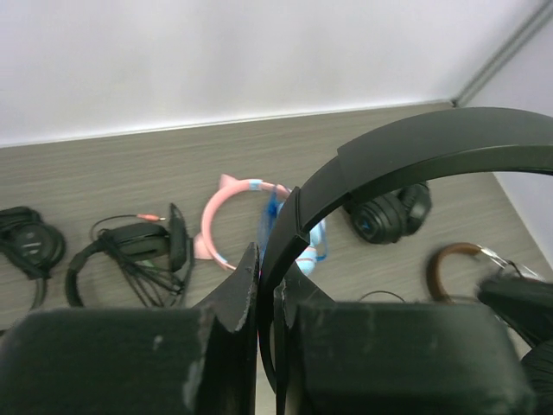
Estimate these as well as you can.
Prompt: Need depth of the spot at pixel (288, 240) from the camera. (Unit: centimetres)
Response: 8.9 cm.

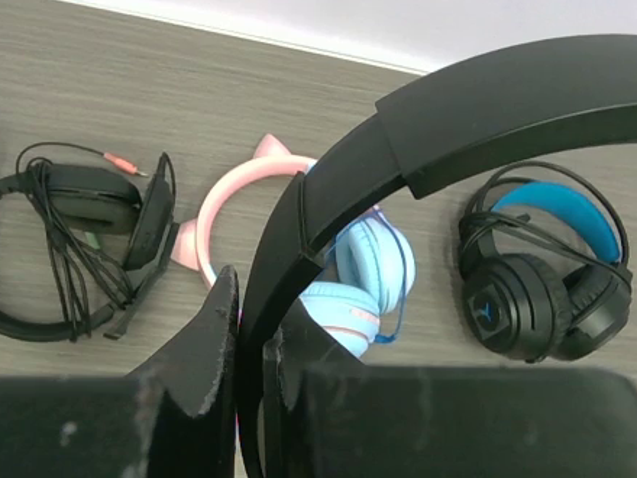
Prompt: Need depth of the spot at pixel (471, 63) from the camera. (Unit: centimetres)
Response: 8.9 cm.

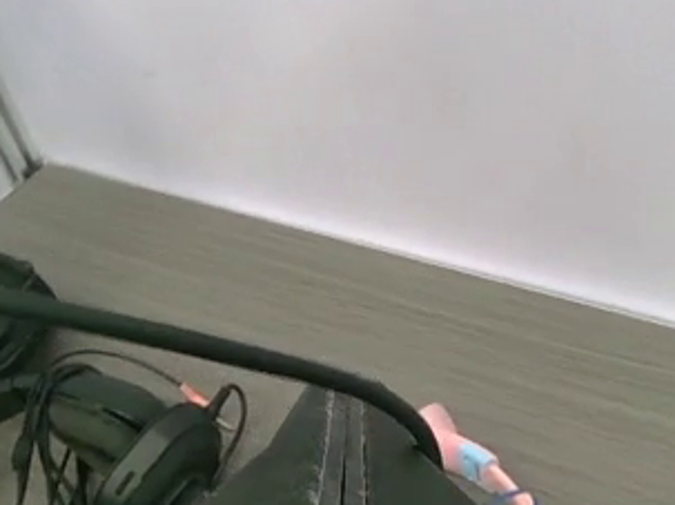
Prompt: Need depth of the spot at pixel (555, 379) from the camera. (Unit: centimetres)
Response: 54.6 cm.

